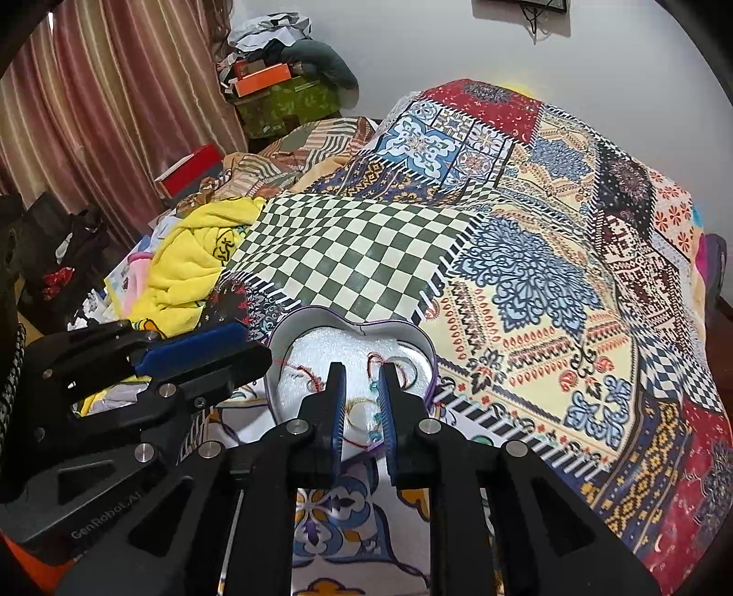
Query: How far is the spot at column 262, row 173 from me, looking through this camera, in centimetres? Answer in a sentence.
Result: The spot at column 262, row 173 has a depth from the camera of 74.2 centimetres.
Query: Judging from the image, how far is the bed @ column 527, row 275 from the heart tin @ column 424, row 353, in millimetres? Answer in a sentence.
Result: The bed @ column 527, row 275 and the heart tin @ column 424, row 353 are 102 millimetres apart.
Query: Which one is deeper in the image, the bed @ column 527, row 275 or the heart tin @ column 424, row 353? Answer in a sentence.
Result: For the heart tin @ column 424, row 353 versus the bed @ column 527, row 275, the deeper object is the bed.
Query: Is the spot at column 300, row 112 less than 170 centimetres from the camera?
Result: yep
